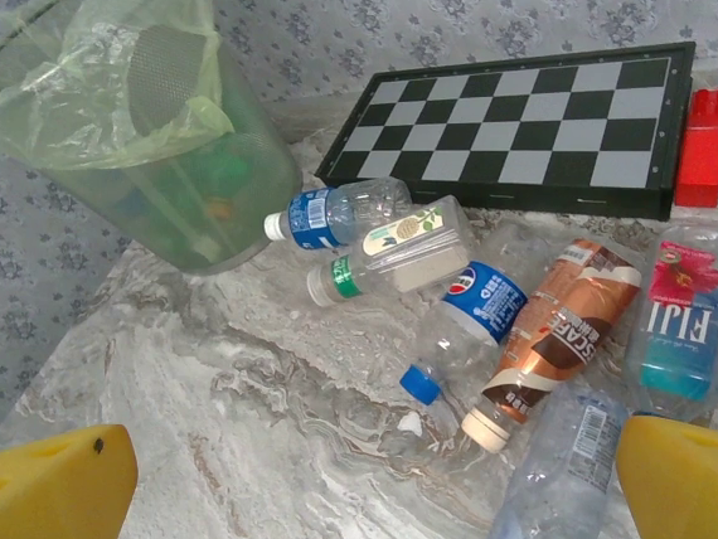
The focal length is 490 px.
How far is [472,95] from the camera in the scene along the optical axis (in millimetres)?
530

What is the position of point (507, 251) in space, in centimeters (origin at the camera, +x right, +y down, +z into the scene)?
(11.5, -1.4, 38.0)

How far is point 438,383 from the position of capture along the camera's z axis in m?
0.37

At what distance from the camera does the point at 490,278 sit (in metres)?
0.37

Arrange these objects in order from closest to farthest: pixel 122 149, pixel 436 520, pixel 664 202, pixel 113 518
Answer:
1. pixel 113 518
2. pixel 436 520
3. pixel 664 202
4. pixel 122 149

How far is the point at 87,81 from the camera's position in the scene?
1.232 ft

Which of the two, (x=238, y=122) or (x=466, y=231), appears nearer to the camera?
(x=466, y=231)

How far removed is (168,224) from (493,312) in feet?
1.17

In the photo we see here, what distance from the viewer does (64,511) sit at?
3.03 inches

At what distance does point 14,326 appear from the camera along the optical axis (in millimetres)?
678

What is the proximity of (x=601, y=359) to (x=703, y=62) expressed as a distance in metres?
0.35

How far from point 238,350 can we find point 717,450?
0.49 m

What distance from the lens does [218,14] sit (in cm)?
71.8

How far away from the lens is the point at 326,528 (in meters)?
0.38

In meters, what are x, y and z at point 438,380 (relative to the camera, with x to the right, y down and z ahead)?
(0.061, 0.084, 0.374)

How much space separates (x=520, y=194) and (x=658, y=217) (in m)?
0.11

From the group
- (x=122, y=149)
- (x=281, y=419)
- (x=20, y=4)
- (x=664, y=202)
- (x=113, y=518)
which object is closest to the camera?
(x=113, y=518)

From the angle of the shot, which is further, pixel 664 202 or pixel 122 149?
pixel 122 149

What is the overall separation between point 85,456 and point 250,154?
18.91 inches

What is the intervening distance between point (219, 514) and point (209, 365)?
15.4cm

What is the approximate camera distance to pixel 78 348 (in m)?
0.65

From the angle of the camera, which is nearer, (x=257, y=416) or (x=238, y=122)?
(x=257, y=416)

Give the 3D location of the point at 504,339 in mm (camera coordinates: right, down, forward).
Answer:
(111, 53, 373)
